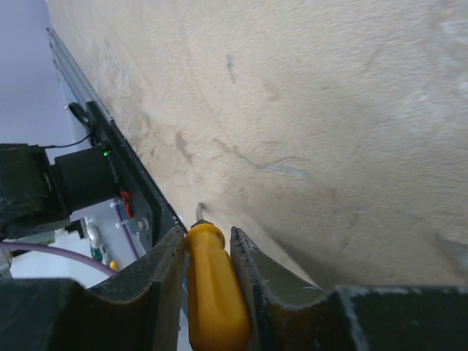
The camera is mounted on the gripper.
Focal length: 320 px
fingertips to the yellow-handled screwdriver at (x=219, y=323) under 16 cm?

Yes.

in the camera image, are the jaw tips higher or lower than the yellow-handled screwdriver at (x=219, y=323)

Higher.

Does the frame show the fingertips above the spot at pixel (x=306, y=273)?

Yes.

